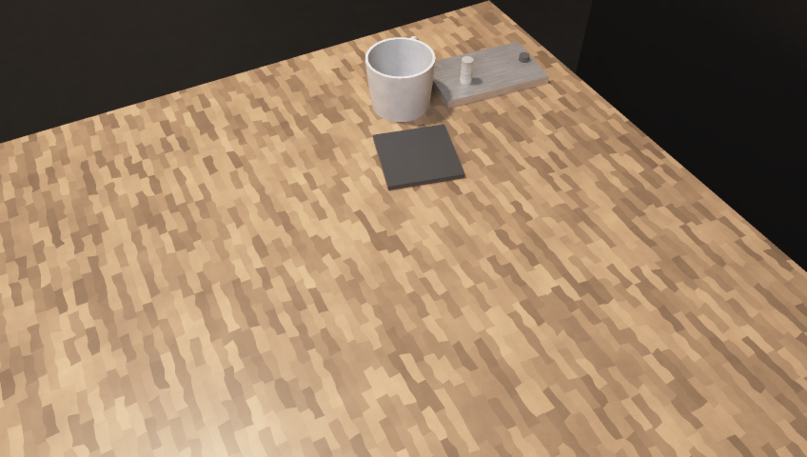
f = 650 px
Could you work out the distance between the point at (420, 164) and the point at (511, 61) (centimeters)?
24
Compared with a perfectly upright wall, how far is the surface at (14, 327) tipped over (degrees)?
90
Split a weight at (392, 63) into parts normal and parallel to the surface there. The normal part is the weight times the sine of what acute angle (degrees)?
5
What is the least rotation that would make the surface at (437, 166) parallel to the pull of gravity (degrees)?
90
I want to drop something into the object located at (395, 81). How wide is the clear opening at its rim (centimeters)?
8
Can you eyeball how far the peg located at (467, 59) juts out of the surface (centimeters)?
3
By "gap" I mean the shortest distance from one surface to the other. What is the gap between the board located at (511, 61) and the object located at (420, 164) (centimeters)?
4
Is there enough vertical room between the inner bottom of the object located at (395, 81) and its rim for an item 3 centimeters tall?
Yep.
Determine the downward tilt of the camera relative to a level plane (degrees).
49
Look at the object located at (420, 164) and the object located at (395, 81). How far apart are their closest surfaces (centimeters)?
2
